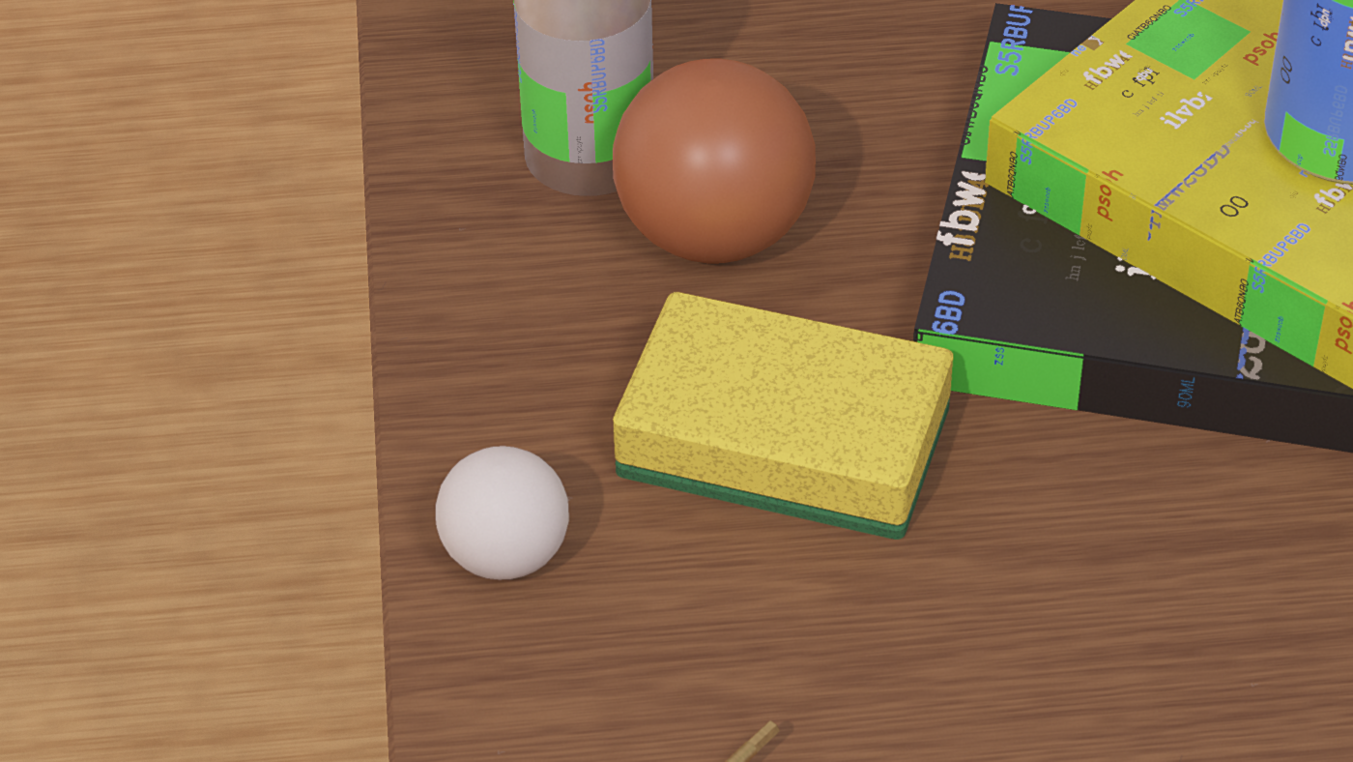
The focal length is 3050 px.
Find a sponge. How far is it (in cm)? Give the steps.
Location: (784, 415)
Edges: (631, 379), (935, 447)
Apparent size = √((935 − 631)² + (447 − 379)²) = 312 px
True size ≈ 9.6 cm
Depth = focal length × true size / apparent size = 3050 × 9.6 / 312 = 93.8 cm
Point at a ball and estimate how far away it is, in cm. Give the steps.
Location: (713, 161)
Edges: (714, 59), (714, 262)
Apparent size = 262 − 59 = 203 px
True size ≈ 6.5 cm
Depth = focal length × true size / apparent size = 3050 × 6.5 / 203 = 97.7 cm
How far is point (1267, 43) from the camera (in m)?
1.005
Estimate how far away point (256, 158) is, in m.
2.271
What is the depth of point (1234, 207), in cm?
95.1
